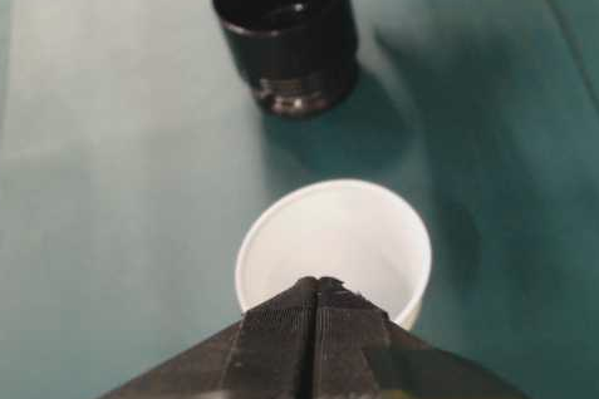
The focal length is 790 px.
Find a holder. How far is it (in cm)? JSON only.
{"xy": [288, 38], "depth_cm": 38.1}
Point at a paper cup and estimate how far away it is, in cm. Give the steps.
Location: (354, 237)
Opposite edges: (244, 239), (431, 259)
Size in pixels = sqrt((431 - 244)^2 + (259 - 239)^2) = 188 px
Actual size ≈ 7.8 cm
Depth = focal length * actual size / size in pixels = 790 * 7.8 / 188 = 32.8 cm
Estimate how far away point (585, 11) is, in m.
0.46
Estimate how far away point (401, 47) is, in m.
0.47
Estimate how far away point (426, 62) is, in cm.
45.6
